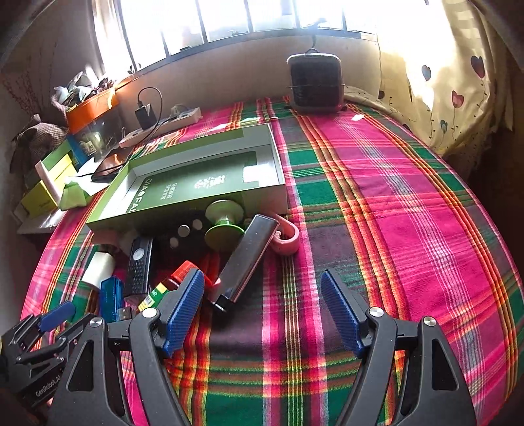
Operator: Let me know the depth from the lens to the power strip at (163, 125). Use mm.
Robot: 445 mm
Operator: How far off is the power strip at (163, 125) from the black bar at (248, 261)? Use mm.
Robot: 481 mm
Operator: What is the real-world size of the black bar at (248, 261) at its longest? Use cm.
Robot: 7.7 cm
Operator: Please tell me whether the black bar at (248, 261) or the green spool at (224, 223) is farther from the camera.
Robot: the green spool
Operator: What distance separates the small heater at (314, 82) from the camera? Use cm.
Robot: 32.2 cm
